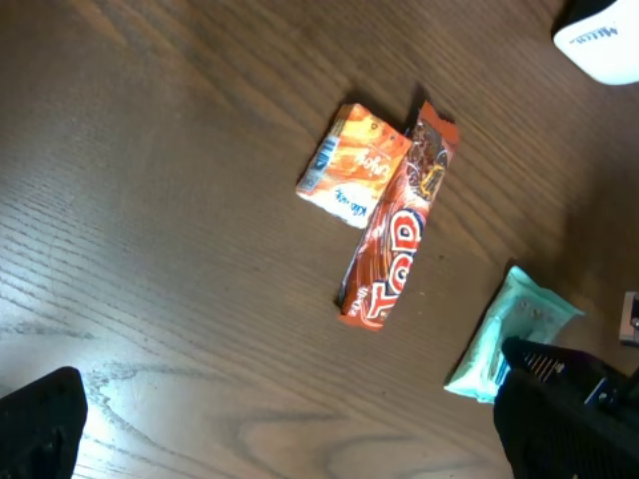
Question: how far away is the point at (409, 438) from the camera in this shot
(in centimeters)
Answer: About 41.7cm.

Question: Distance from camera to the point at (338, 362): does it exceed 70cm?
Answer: no

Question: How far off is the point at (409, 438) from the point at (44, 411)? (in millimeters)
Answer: Looks like 396mm.

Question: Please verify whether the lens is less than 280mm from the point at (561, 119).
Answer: no

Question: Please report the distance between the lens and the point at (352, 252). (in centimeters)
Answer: The point at (352, 252) sits about 34.7cm away.

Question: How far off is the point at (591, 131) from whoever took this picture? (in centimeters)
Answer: The depth is 41.1cm.

